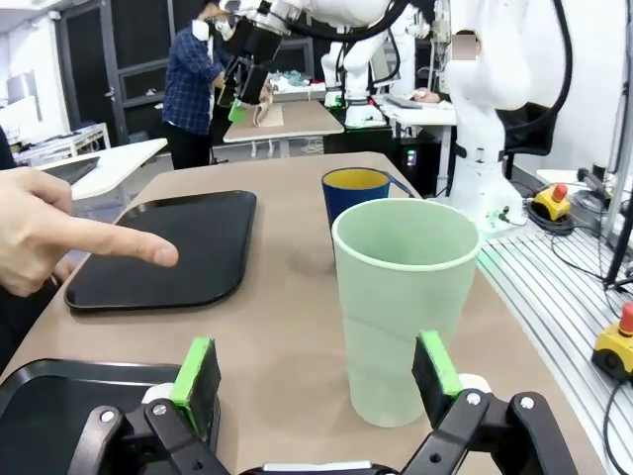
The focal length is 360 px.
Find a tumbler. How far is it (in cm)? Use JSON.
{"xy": [405, 305], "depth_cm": 18.2}
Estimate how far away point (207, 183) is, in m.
0.781
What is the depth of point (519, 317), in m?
0.540
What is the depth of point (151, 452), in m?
0.088
